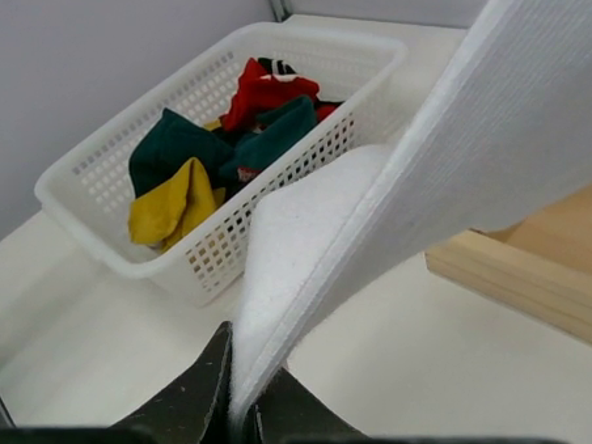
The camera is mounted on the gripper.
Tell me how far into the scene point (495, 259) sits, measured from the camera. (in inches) approximately 14.5 inches
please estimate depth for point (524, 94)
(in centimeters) approximately 8.9 centimeters
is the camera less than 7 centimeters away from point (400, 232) nope
